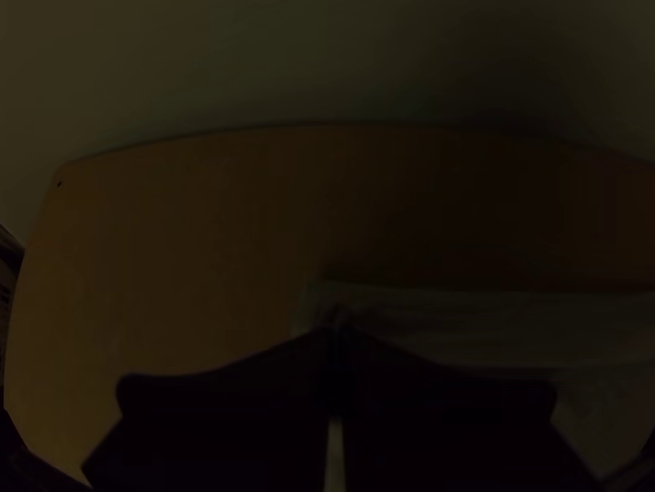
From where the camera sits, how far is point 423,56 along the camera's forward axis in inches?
8.00

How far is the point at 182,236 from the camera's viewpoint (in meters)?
0.199

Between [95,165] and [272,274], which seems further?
[95,165]

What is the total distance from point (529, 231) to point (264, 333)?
185 millimetres

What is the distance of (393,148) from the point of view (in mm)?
221

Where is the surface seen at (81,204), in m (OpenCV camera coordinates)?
(-0.226, -0.039, 0.222)

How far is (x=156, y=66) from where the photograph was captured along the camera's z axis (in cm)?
19.6

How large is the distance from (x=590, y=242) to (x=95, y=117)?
0.449 meters

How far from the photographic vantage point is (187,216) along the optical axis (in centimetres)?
20.6

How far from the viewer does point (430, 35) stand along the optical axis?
0.186 m

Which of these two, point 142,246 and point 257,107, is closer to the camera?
point 142,246

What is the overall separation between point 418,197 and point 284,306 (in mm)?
111

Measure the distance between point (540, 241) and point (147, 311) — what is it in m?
0.268

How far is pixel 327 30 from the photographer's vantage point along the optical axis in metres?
0.187

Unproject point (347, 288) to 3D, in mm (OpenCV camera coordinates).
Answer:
(11, 23, 168)

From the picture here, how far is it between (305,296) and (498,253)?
0.407 ft

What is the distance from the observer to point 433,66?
0.211 meters

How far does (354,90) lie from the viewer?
0.234 meters

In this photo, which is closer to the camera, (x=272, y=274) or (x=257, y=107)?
(x=272, y=274)

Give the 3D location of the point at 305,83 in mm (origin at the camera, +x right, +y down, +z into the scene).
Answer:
(-18, -130, 227)

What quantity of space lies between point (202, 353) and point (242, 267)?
5.7cm
